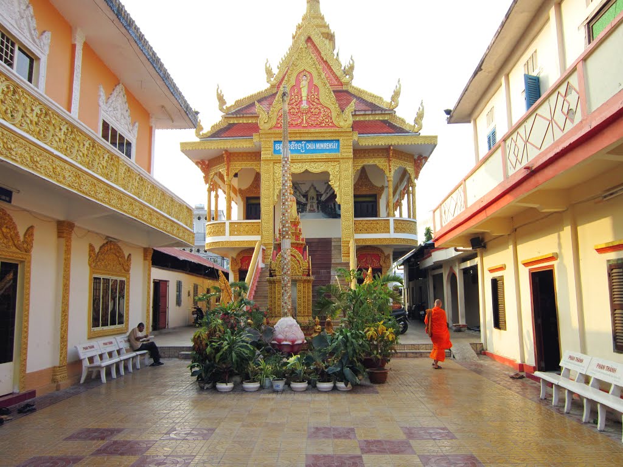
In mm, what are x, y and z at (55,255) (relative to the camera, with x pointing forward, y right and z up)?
(7535, -4093, -355)

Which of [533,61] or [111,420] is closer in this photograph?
[111,420]

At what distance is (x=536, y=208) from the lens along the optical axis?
7012 millimetres

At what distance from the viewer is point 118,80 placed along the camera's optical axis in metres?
9.37

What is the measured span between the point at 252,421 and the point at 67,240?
4.48 meters

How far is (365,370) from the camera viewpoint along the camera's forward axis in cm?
761

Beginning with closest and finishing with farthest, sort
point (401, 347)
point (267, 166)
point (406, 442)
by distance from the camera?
1. point (406, 442)
2. point (401, 347)
3. point (267, 166)

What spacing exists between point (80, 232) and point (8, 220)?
193 cm

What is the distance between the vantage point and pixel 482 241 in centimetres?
1066

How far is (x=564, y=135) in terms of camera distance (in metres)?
4.88

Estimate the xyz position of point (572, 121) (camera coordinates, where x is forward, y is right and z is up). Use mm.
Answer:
(4785, 2649, 1134)

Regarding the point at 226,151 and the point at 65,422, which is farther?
the point at 226,151

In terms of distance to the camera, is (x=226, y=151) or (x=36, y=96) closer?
(x=36, y=96)

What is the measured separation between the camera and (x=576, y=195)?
6367mm

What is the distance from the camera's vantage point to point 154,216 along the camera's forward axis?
9.07 meters

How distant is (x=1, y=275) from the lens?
6.25m

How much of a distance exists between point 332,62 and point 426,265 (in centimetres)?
888

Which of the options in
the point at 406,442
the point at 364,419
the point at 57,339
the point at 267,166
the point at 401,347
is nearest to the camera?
the point at 406,442

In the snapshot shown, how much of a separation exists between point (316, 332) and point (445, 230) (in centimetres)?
369

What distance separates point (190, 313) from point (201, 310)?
2770mm

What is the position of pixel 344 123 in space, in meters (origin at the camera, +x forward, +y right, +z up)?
(15.23, 1.05, 3.57)

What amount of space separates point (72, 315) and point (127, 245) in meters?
2.62

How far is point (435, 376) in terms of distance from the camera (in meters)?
8.18
